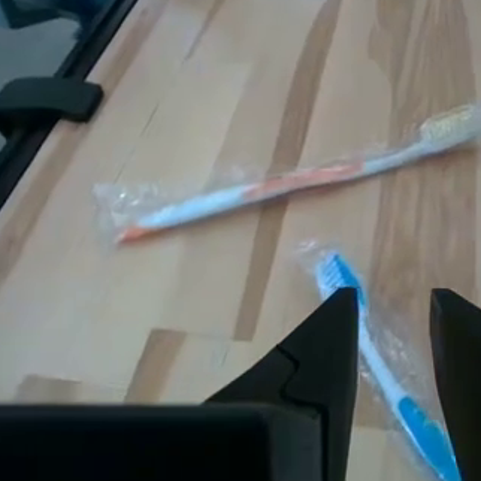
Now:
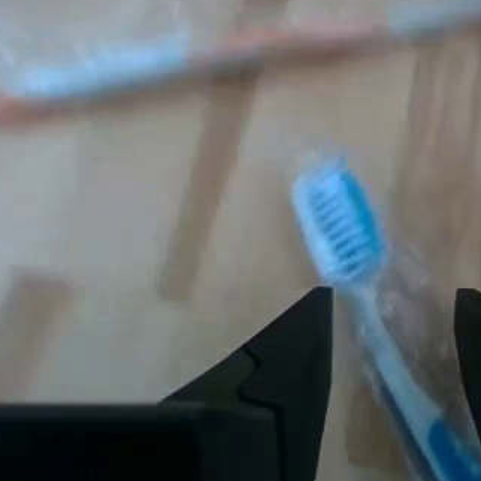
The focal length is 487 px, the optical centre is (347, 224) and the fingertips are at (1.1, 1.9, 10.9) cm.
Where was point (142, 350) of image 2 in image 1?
[228, 370]
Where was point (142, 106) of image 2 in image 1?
[219, 227]
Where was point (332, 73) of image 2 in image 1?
[331, 200]
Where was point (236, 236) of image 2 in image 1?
[279, 301]
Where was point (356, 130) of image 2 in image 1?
[346, 233]
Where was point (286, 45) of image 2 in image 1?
[302, 185]
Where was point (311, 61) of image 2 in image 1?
[318, 194]
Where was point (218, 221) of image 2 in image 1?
[268, 293]
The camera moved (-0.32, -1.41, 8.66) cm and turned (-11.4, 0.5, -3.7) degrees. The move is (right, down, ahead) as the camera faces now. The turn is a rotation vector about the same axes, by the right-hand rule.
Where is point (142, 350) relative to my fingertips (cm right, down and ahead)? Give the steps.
Same point in image 1: (228, 370)
Lens distortion: small
Without the rotation = (228, 370) rotated by (11.4, -0.5, 3.7) degrees = (222, 262)
Disparity in y = 262 - 350 = -88 px
Pixels from centre = 262 - 224 = 38 px
Depth = (focal length · move down - pixels from centre · move ahead) / disparity = (487 · (-1.41) - 38 · 8.66) / (-88) = (-686.67 - 329.08) / (-88) = -1015.75 / (-88) = 11.5 cm
Right of the camera = (x - centre x) · depth / focal length = (142 - 347) · 11.5 / 487 = -4.8 cm
Down from the camera = (y - centre y) · depth / focal length = (350 - 224) · 11.5 / 487 = 3.0 cm
Offset = (right, down, depth) - fingertips = (-4.8, 3.0, 11.5) - (1.1, 1.9, 10.9) = (-5.9, 1.1, 0.6) cm
Would the fingertips close on that exact spot? no
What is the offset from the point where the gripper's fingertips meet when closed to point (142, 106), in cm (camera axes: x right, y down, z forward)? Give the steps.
Same point in image 1: (219, 227)
Lens distortion: small
Without the rotation = (219, 227) rotated by (11.4, -0.5, 3.7) degrees = (215, 120)
Disparity in x = 215 - 142 = 73 px
Pixels from centre = 215 - 347 = -132 px
Depth = (focal length · move right - pixels from centre · move ahead) / disparity = (487 · (-0.32) - (-132) · 8.66) / 73 = (-155.84 - (-1143.12)) / 73 = 987.28 / 73 = 13.5 cm
Right of the camera = (x - centre x) · depth / focal length = (142 - 347) · 13.5 / 487 = -5.7 cm
Down from the camera = (y - centre y) · depth / focal length = (106 - 224) · 13.5 / 487 = -3.3 cm
Offset = (right, down, depth) - fingertips = (-5.7, -3.3, 13.5) - (1.1, 1.9, 10.9) = (-6.8, -5.2, 2.6) cm
Would the fingertips close on that exact spot? no
